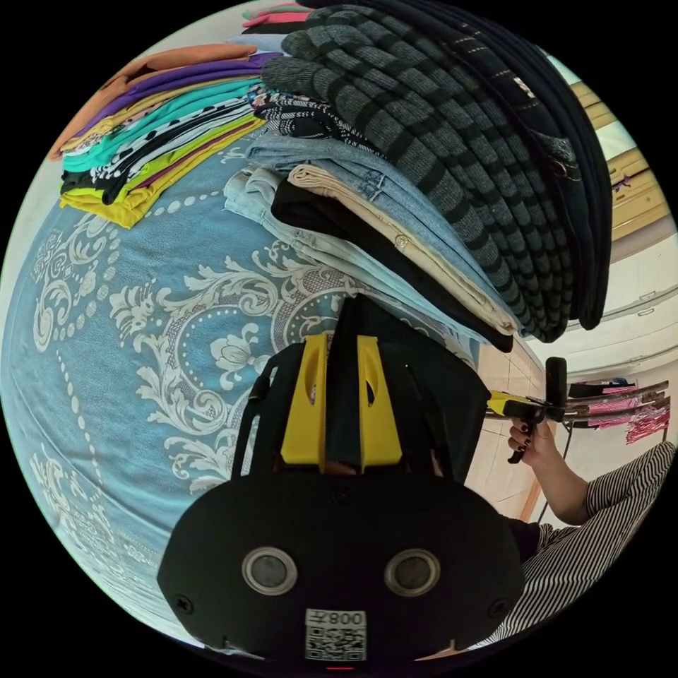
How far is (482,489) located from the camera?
1439 mm

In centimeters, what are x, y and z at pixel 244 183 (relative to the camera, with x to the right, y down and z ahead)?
(-12.2, -19.6, 17.8)

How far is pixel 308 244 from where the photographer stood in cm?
23.7

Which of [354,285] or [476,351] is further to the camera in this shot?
[476,351]

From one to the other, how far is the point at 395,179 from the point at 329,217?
0.258 ft

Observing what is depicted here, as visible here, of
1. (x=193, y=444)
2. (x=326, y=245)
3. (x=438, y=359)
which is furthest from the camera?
(x=438, y=359)

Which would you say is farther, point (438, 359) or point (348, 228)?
point (438, 359)

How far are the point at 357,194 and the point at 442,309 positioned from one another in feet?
0.657

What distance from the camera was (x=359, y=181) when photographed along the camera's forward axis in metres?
0.155

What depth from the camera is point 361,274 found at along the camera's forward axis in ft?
0.882

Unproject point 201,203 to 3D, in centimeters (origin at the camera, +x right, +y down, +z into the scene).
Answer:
(-21.6, -21.4, 20.8)

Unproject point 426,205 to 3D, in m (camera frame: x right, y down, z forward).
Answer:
(0.081, -0.135, 0.157)

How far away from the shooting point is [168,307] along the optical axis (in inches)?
7.06

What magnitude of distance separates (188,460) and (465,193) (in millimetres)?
380

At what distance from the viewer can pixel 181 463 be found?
15.8cm

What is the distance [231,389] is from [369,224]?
24.1 cm

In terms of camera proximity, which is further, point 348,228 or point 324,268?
point 324,268

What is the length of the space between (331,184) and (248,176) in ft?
0.398

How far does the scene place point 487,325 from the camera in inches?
10.85

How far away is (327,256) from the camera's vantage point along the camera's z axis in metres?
0.254

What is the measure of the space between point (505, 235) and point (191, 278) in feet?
1.126

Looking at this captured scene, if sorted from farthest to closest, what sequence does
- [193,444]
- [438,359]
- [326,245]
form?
[438,359]
[326,245]
[193,444]

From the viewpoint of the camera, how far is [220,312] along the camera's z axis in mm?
203
